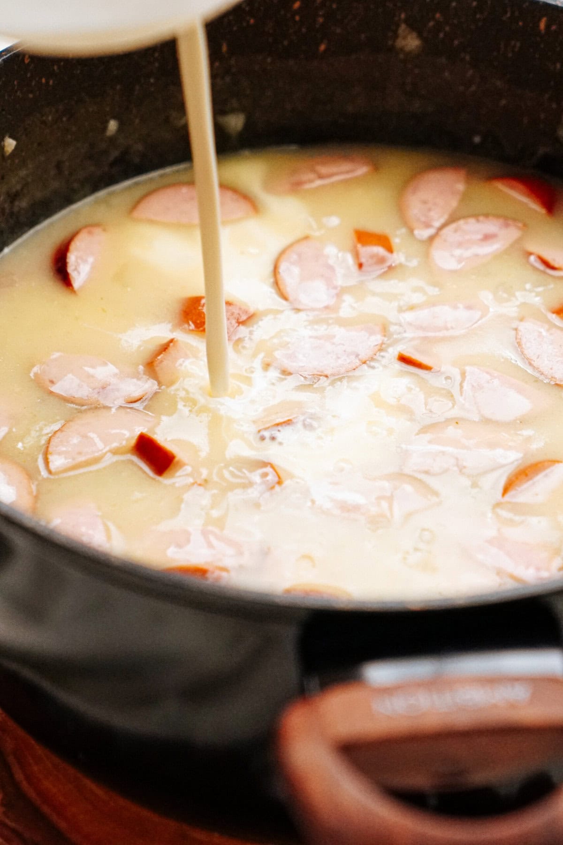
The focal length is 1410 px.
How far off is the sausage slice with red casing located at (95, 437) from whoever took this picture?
18.7 inches.
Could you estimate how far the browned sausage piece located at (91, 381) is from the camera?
19.6 inches.
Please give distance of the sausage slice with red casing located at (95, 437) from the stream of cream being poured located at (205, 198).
3.5 inches.
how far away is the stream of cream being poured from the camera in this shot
17.8 inches.
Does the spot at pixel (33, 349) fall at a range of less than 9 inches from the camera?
No.
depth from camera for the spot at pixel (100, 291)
20.9 inches.
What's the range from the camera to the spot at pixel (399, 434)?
18.9 inches.
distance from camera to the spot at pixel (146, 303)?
20.8 inches.
